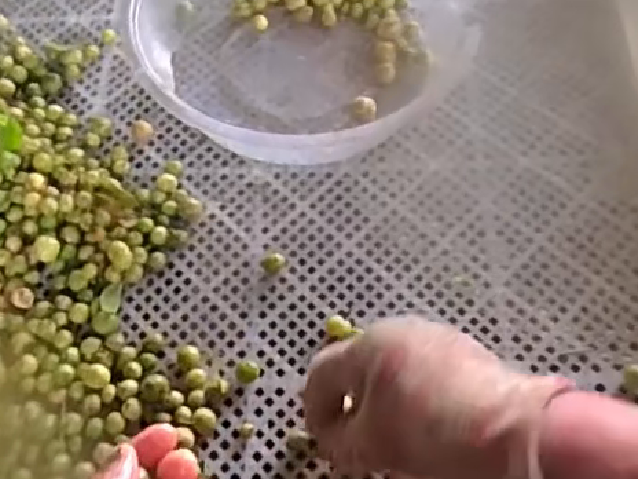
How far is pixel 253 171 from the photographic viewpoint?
1.769 ft

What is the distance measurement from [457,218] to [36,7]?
1.251 feet

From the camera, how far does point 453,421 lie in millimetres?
336

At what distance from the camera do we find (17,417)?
45.6cm

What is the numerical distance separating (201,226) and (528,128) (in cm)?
23.7

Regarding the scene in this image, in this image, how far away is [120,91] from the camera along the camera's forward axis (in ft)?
1.908

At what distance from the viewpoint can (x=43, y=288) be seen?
50.3cm

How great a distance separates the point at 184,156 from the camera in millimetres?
549

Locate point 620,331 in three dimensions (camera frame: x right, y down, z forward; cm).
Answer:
(17.9, 5.4, 47.3)

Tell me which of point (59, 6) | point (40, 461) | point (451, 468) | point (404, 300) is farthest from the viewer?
point (59, 6)

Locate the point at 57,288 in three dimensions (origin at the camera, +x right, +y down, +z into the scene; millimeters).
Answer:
(-168, 31, 498)

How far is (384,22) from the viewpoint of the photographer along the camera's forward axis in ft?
1.889

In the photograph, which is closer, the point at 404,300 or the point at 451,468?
the point at 451,468

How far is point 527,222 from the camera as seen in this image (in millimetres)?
514

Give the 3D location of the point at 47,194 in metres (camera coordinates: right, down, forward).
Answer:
(-0.178, -0.029, 0.506)

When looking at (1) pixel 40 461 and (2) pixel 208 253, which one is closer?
(1) pixel 40 461

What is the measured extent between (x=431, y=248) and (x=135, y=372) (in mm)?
200

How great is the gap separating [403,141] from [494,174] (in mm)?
66

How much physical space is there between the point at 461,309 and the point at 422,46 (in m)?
0.203

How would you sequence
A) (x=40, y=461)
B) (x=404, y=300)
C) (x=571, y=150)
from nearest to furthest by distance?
(x=40, y=461), (x=404, y=300), (x=571, y=150)

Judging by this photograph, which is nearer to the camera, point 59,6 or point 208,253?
point 208,253

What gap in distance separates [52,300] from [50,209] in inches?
2.41

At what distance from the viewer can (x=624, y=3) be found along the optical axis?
0.575 m
